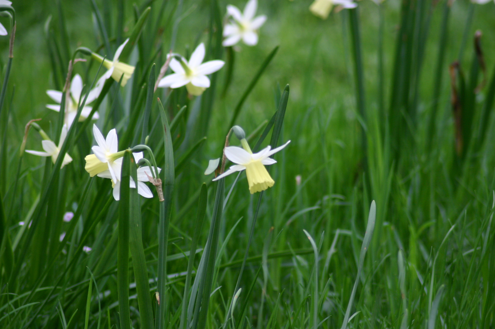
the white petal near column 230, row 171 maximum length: 0.029 meters
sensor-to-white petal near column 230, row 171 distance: 0.381 meters
